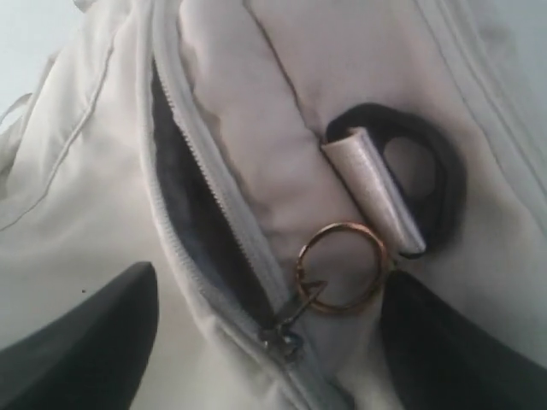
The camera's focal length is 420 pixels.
the point at column 22, row 46 vs the point at column 372, row 337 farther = The point at column 22, row 46.
the point at column 316, row 317 z distance from camera = 11.6 centimeters.
depth to the point at column 413, row 387 = 9.8 centimeters.
